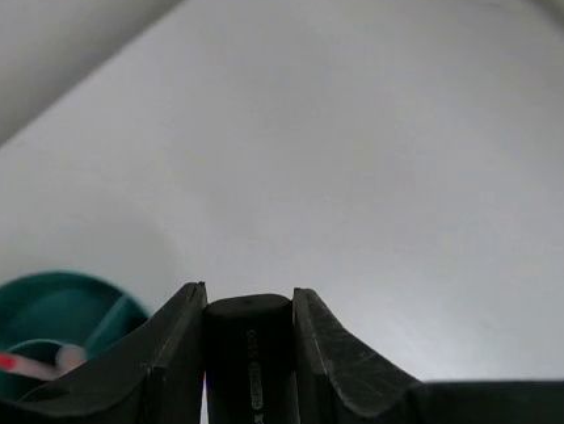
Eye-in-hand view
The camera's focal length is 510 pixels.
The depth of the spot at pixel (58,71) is four hundred seventy-eight millimetres.
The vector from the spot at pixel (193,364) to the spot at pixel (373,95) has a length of four hundred twenty-six millimetres.
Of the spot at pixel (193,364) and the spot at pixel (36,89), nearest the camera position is the spot at pixel (193,364).
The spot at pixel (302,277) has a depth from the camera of four hundred thirty-eight millimetres.
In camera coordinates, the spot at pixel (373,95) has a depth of four hundred ninety-five millimetres.
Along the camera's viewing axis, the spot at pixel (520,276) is four hundred sixty-two millimetres out.
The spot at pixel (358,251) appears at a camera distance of four hundred fifty millimetres.
